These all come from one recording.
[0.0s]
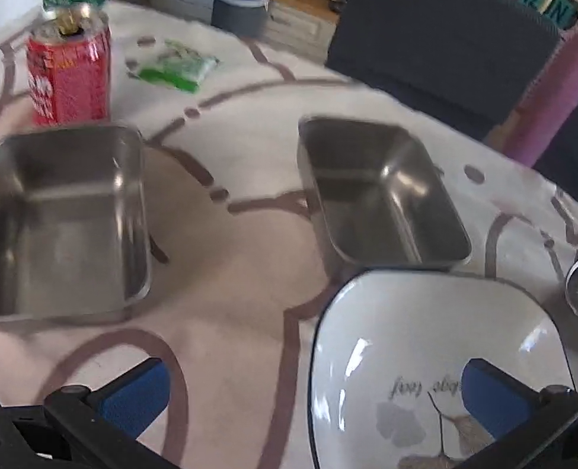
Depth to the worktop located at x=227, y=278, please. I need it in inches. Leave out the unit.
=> 10.9
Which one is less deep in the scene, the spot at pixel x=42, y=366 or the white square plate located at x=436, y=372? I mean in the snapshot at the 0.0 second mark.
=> spot at pixel x=42, y=366
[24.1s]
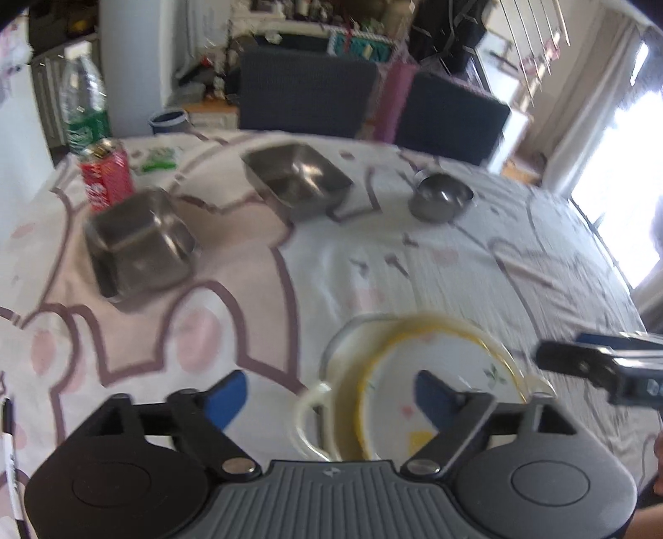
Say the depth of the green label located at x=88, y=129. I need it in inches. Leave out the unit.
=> 11.9
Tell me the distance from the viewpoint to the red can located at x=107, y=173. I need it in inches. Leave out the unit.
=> 11.3
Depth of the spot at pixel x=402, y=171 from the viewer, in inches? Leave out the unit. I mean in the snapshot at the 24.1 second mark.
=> 20.4
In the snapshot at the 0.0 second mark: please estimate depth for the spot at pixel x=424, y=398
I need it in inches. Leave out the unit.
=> 10.1
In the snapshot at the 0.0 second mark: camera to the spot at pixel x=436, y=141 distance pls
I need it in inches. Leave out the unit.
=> 17.1
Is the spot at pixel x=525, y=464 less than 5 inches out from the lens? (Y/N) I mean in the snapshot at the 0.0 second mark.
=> Y
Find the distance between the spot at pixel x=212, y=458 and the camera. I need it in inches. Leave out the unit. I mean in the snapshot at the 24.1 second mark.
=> 2.3
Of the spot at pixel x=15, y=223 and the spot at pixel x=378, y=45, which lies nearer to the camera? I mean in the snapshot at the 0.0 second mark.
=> spot at pixel x=15, y=223
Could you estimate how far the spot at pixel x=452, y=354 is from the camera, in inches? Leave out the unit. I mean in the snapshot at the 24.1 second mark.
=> 9.3
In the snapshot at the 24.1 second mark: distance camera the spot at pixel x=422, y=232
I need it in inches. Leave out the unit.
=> 16.6
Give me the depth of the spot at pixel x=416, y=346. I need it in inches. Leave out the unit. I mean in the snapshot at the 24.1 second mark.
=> 9.1
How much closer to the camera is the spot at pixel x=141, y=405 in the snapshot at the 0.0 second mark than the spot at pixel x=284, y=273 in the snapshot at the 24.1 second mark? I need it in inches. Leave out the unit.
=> 8.5
